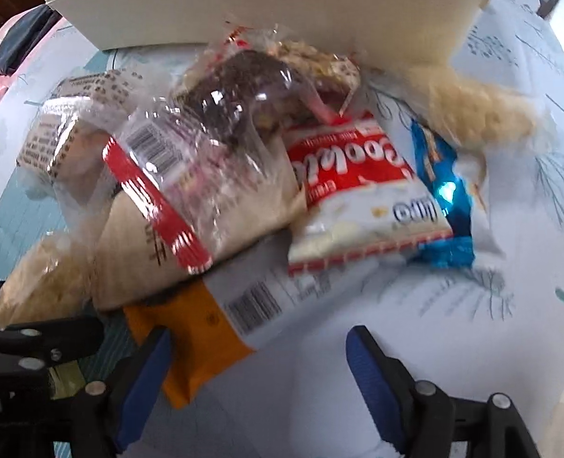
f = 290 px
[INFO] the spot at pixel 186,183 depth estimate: 10 cm
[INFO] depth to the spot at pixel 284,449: 11 cm
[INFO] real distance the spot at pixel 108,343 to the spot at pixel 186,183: 10 cm
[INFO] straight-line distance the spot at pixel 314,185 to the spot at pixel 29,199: 21 cm
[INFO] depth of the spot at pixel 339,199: 10 cm
